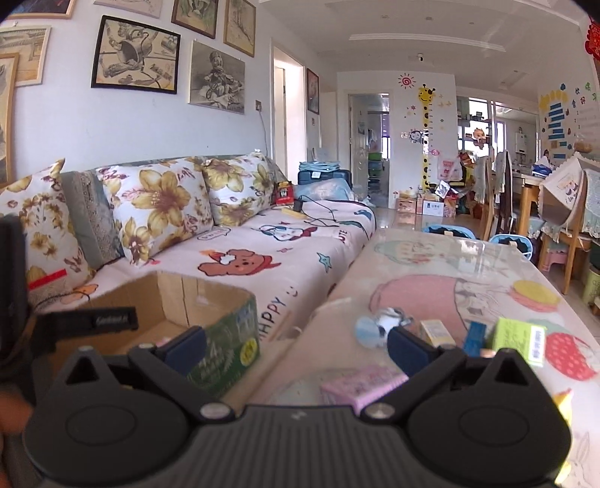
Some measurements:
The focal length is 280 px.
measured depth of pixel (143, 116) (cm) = 106.9
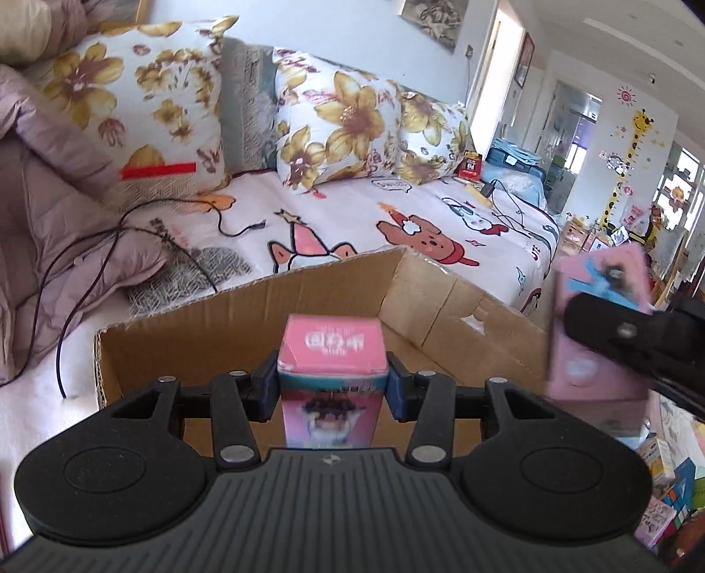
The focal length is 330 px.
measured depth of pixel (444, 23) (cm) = 123.4
